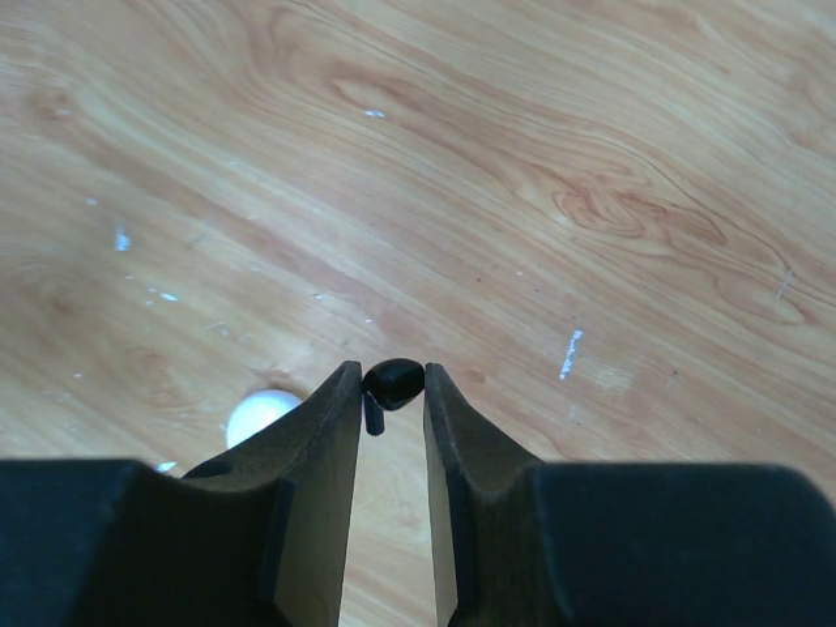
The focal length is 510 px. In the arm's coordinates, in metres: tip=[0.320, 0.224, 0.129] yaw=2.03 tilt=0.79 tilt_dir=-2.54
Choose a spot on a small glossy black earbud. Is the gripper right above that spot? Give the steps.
Small glossy black earbud: at (393, 382)
Where the gripper would land: (392, 376)
Error right in the image ≈ 0.002 m
Error up in the image ≈ 0.000 m
Image right, in the arm's axes = (cos(yaw), sin(yaw)) = (cos(2.03), sin(2.03)) = (-0.443, 0.896)
Image up, in the arm's axes = (-sin(yaw), cos(yaw)) = (-0.896, -0.443)
Move = error right × image right + error up × image up = 0.002 × (-0.443, 0.896) + 0.000 × (-0.896, -0.443) = (-0.001, 0.002) m
Goal = tip + move = (0.320, 0.224) + (-0.001, 0.002) = (0.319, 0.226) m
Distance to move = √((-0.001)² + 0.002²) = 0.002 m
Lined up (within 0.02 m)? 0.002 < 0.02, so yes
